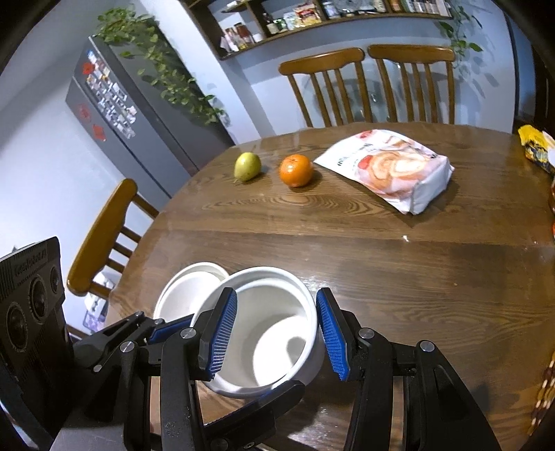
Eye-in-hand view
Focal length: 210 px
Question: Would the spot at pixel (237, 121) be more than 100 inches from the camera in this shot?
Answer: Nope

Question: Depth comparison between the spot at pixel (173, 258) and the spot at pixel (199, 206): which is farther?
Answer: The spot at pixel (199, 206)

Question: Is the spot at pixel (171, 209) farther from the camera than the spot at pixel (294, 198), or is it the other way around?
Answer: The spot at pixel (171, 209)

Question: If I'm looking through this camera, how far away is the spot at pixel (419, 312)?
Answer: 7.1 inches

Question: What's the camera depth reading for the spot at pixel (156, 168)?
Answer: 48.5 inches

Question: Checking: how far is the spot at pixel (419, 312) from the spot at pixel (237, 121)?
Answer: 56.2 inches

